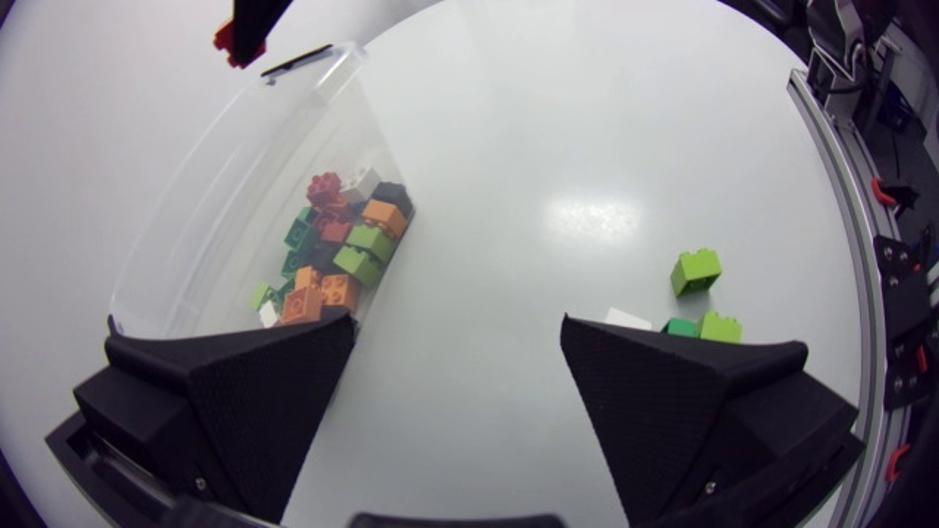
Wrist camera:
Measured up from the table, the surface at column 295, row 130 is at 6.7in.
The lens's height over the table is 9.6in.
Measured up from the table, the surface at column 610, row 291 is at 0.0in.
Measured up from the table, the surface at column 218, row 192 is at 5.1in.
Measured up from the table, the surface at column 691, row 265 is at 1.2in.
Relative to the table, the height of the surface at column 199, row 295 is 6.6in.
